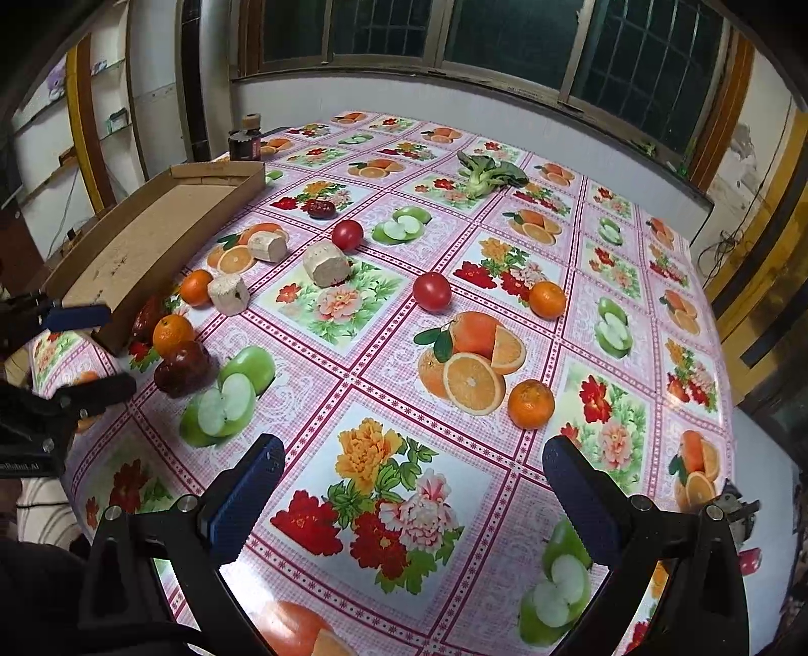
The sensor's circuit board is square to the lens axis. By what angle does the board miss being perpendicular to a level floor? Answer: about 52 degrees
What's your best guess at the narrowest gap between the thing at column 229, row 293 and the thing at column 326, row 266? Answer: about 2.0 in
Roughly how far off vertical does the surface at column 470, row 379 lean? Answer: about 89 degrees
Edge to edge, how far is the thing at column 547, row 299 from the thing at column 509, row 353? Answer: about 1.2 in
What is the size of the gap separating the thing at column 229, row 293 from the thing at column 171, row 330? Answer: about 1.1 in
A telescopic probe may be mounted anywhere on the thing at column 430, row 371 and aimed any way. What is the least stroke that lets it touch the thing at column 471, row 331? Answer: about 0.6 in
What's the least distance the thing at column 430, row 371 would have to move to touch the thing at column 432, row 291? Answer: about 1.3 in
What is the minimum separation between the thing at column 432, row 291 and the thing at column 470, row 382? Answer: about 1.5 in
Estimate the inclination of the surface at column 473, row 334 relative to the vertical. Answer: about 89 degrees
